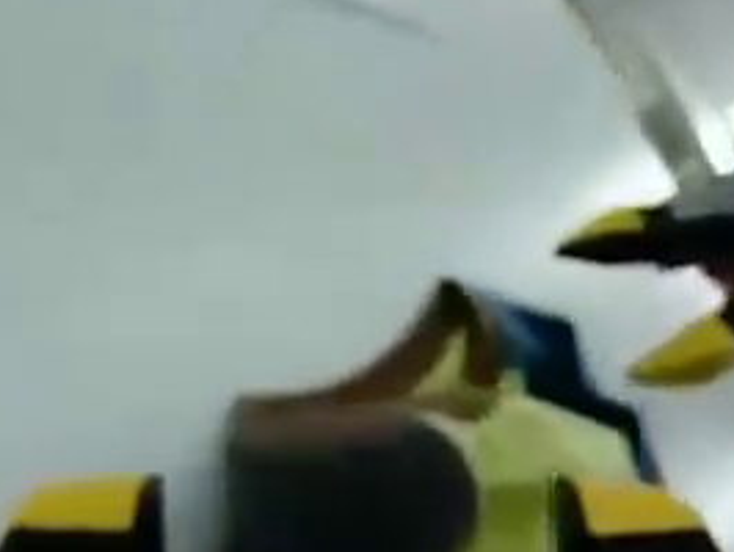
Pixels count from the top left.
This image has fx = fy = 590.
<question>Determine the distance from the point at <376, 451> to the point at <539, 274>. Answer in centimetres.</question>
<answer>approximately 23.7 centimetres</answer>
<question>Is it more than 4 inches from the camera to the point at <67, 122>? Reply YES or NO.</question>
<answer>YES</answer>
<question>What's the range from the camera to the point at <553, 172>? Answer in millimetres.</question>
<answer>approximately 445 millimetres</answer>
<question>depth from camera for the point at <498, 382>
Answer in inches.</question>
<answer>approximately 9.4 inches</answer>
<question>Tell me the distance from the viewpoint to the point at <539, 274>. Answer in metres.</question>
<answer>approximately 0.346 metres</answer>
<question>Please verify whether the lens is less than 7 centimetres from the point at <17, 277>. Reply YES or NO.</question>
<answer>NO</answer>
